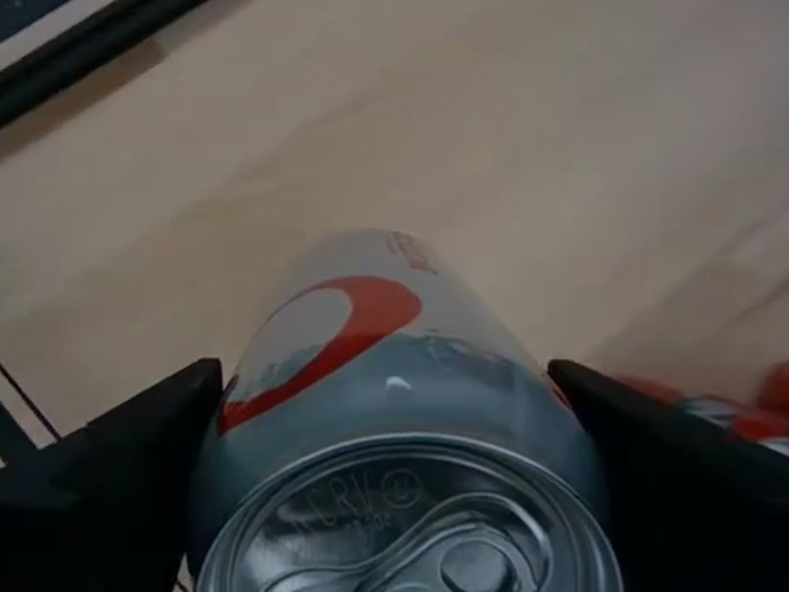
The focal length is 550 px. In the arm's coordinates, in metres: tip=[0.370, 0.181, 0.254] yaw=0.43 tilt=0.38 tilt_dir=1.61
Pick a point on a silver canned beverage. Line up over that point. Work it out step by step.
Silver canned beverage: pixel (397, 474)
Spot straight below the gripper: (386, 389)
Offset right in the picture ≈ -0.008 m (measured parallel to the ground, though from here the point appears right of the landing spot)
Offset up in the picture ≈ -0.004 m
Picture right, in the arm's axes = (cos(yaw), sin(yaw)) = (cos(0.43), sin(0.43)) = (0.909, 0.417)
Picture up, in the arm's axes = (-sin(yaw), cos(yaw)) = (-0.417, 0.909)
Move = offset right · picture right + offset up · picture up = -0.008 · (0.909, 0.417) + (-0.004) · (-0.417, 0.909) = (-0.006, -0.007) m
Target = tip + move = (0.370, 0.181) + (-0.006, -0.007) = (0.364, 0.174) m
Length of the move = √((-0.006)² + (-0.007)²) = 0.009 m
Lined up before moving (within 0.02 m)? 0.009 < 0.02, so yes
